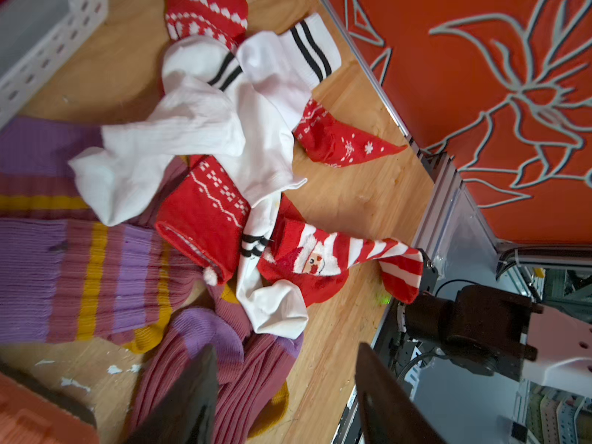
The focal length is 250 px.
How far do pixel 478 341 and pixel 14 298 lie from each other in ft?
1.313

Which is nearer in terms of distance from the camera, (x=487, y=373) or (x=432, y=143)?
(x=487, y=373)

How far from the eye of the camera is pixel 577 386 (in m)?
0.242

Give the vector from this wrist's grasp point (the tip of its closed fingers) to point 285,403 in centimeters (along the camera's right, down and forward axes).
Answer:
(-0.7, 11.7, 15.0)

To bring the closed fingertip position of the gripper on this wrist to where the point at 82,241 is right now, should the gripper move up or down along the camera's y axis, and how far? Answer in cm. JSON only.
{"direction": "up", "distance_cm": 3.5}

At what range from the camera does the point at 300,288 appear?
0.900 feet

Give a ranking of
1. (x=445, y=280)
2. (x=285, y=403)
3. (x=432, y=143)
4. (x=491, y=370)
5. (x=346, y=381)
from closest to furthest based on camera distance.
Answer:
1. (x=285, y=403)
2. (x=491, y=370)
3. (x=346, y=381)
4. (x=445, y=280)
5. (x=432, y=143)

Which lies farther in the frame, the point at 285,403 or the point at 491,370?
the point at 491,370

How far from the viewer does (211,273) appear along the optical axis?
0.624 feet

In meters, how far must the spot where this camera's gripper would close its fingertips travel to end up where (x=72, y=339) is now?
0.161

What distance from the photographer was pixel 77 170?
164 millimetres

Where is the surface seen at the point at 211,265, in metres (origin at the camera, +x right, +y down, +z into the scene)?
(-0.069, 0.033, 0.199)

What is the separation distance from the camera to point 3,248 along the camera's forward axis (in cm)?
15.0

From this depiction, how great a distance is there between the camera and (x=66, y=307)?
0.159 metres

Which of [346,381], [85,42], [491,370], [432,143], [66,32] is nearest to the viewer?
[66,32]

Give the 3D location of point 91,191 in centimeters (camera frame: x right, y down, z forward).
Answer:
(-14.5, -2.1, 16.9)

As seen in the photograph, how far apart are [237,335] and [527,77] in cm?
50.8

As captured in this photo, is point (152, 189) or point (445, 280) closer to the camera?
point (152, 189)

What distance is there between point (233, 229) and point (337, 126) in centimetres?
16.3

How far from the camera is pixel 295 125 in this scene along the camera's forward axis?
25.5cm

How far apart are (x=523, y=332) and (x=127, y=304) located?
37.6 cm

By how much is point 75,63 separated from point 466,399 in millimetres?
717

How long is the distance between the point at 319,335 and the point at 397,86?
1.437 ft

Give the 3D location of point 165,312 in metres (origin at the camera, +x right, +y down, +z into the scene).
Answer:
(-0.107, 0.069, 0.201)

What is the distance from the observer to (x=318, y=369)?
302 millimetres

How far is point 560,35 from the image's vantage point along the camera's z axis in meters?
0.326

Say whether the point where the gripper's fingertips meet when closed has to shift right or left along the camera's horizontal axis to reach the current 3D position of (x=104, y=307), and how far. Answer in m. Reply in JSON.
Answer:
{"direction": "left", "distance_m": 0.132}
